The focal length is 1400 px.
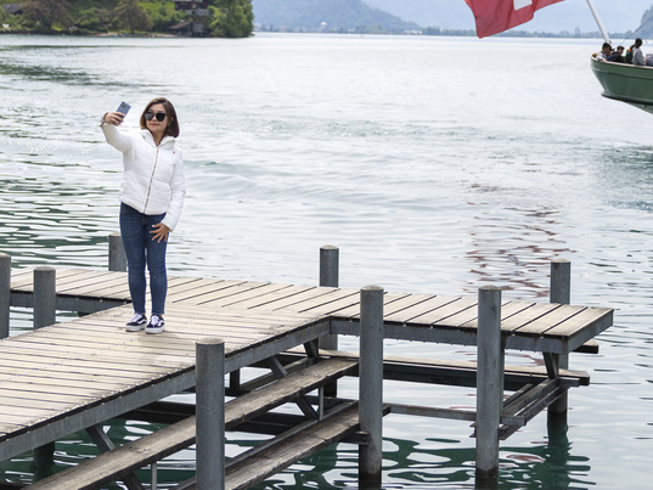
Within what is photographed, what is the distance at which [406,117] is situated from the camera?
73664 mm

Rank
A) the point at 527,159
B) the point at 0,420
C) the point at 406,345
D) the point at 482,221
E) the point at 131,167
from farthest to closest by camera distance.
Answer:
the point at 527,159 → the point at 482,221 → the point at 406,345 → the point at 131,167 → the point at 0,420

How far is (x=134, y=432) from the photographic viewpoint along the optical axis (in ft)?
48.4

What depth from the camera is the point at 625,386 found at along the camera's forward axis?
16997 mm

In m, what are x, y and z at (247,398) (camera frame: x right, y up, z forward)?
(-0.71, -1.37, 12.64)

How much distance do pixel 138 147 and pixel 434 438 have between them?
192 inches

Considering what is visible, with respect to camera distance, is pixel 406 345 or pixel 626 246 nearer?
pixel 406 345

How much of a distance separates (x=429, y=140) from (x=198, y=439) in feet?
159

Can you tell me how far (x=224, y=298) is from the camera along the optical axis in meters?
14.1

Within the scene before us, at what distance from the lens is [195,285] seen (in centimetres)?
1492

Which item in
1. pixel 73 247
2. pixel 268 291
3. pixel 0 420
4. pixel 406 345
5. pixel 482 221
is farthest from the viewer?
pixel 482 221

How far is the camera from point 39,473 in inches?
535

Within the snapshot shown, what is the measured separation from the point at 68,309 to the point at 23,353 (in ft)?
8.23

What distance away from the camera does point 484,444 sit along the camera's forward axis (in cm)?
1309

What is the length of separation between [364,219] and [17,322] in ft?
51.2

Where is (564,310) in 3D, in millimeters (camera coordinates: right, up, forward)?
(2443, -672, 14312)

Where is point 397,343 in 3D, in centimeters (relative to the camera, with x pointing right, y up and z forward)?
(93, -129, 1836)

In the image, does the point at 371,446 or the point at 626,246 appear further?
the point at 626,246

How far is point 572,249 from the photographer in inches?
1130

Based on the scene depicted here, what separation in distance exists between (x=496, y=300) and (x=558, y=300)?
3003 millimetres

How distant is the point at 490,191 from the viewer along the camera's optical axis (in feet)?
131

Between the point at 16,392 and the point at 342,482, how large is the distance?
14.0 ft

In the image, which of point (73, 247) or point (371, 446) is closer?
point (371, 446)
